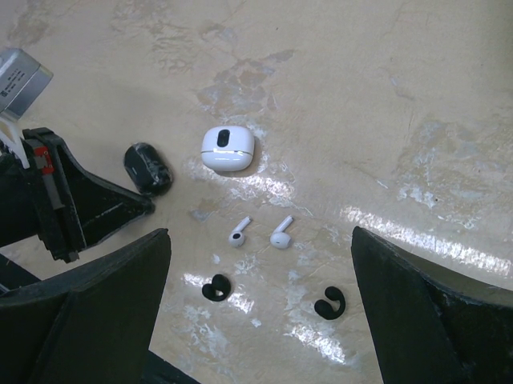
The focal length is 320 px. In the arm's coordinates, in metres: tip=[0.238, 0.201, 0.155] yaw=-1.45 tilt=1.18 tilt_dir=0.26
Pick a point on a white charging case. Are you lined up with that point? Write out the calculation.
White charging case: at (228, 146)
Where the gripper would land if it went straight down: (311, 259)
Error right in the picture ≈ -0.070 m
Error up in the picture ≈ 0.105 m
Picture right, in the arm's axes = (cos(yaw), sin(yaw)) = (cos(-1.45), sin(-1.45)) = (0.121, -0.993)
Picture up, in the arm's axes = (-sin(yaw), cos(yaw)) = (0.993, 0.121)
Move = error right × picture right + error up × picture up = -0.070 × (0.121, -0.993) + 0.105 × (0.993, 0.121) = (0.096, 0.082) m
Goal = tip + move = (0.238, 0.201) + (0.096, 0.082) = (0.334, 0.283) m
Length of the move = √(0.096² + 0.082²) = 0.126 m
Lined up (within 0.02 m)? 0.126 ≥ 0.02, so no
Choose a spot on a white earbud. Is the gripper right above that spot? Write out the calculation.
White earbud: at (280, 240)
Where the gripper would land if it went straight down: (311, 259)
Error right in the picture ≈ -0.024 m
Error up in the picture ≈ 0.016 m
Picture right, in the arm's axes = (cos(yaw), sin(yaw)) = (cos(-1.45), sin(-1.45)) = (0.121, -0.993)
Picture up, in the arm's axes = (-sin(yaw), cos(yaw)) = (0.993, 0.121)
Move = error right × picture right + error up × picture up = -0.024 × (0.121, -0.993) + 0.016 × (0.993, 0.121) = (0.013, 0.026) m
Goal = tip + move = (0.238, 0.201) + (0.013, 0.026) = (0.251, 0.227) m
Length of the move = √(0.013² + 0.026²) = 0.029 m
Lined up (within 0.02 m)? 0.029 ≥ 0.02, so no
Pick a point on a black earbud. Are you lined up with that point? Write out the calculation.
Black earbud: at (221, 284)
Where the gripper would land if it went straight down: (311, 259)
Error right in the picture ≈ -0.082 m
Error up in the picture ≈ -0.021 m
Picture right, in the arm's axes = (cos(yaw), sin(yaw)) = (cos(-1.45), sin(-1.45)) = (0.121, -0.993)
Picture up, in the arm's axes = (-sin(yaw), cos(yaw)) = (0.993, 0.121)
Move = error right × picture right + error up × picture up = -0.082 × (0.121, -0.993) + (-0.021) × (0.993, 0.121) = (-0.031, 0.079) m
Goal = tip + move = (0.238, 0.201) + (-0.031, 0.079) = (0.207, 0.280) m
Length of the move = √((-0.031)² + 0.079²) = 0.085 m
Lined up (within 0.02 m)? 0.085 ≥ 0.02, so no
